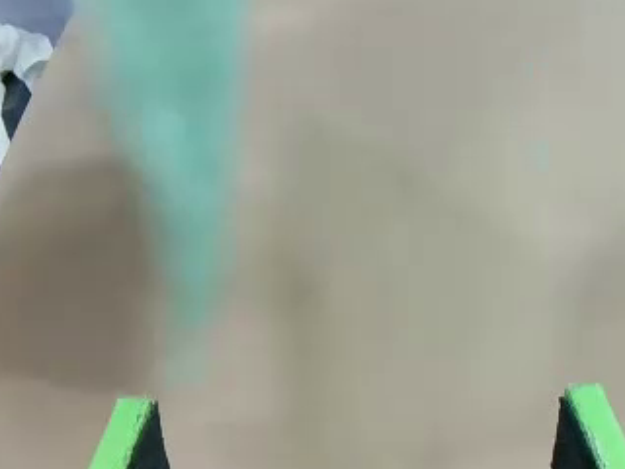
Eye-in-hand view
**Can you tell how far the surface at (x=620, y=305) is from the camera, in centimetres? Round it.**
44 centimeters

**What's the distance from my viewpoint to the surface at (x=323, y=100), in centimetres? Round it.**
59 centimeters

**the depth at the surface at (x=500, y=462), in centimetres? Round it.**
39 centimeters

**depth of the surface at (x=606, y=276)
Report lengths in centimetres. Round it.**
46 centimeters

